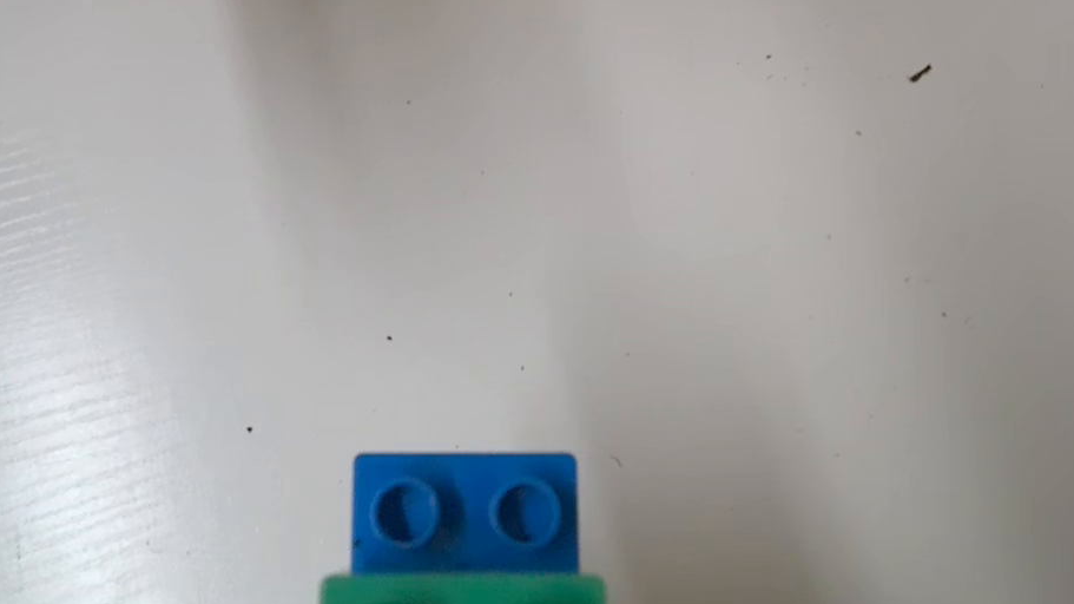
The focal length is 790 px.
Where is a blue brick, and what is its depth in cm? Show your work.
Pixel: (443, 509)
Endpoints: (354, 513), (577, 513)
Apparent size = 577 − 354 = 223 px
Actual size ≈ 2.7 cm
Depth = focal length × actual size ÷ apparent size = 790 × 2.7 ÷ 223 = 9.6 cm
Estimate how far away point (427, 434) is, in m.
0.212
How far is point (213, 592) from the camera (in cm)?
20.4
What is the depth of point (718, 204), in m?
0.224
